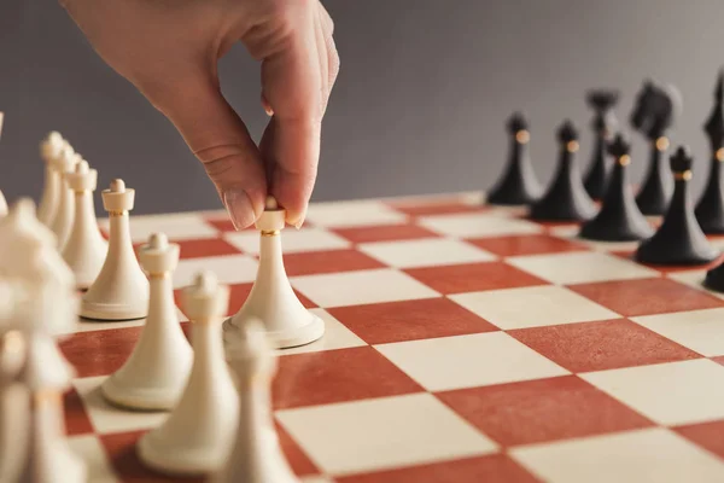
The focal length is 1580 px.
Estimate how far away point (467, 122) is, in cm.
96.4
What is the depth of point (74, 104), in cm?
87.0
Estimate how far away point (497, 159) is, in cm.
98.6
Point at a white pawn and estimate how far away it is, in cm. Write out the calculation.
Pixel: (200, 396)
Edges: (186, 473), (215, 278)
Size in pixels = √((215 − 186)² + (473 − 278)²) = 197 px
Actual size ≈ 5.6 cm
Depth = focal length × actual size ÷ size in pixels = 1580 × 5.6 ÷ 197 = 44.9 cm
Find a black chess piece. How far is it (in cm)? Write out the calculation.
Pixel: (714, 175)
Edges: (710, 233), (722, 70)
Size in pixels = √((722 − 710)² + (233 − 70)²) = 163 px
Actual size ≈ 7.7 cm
Depth = focal length × actual size ÷ size in pixels = 1580 × 7.7 ÷ 163 = 74.6 cm
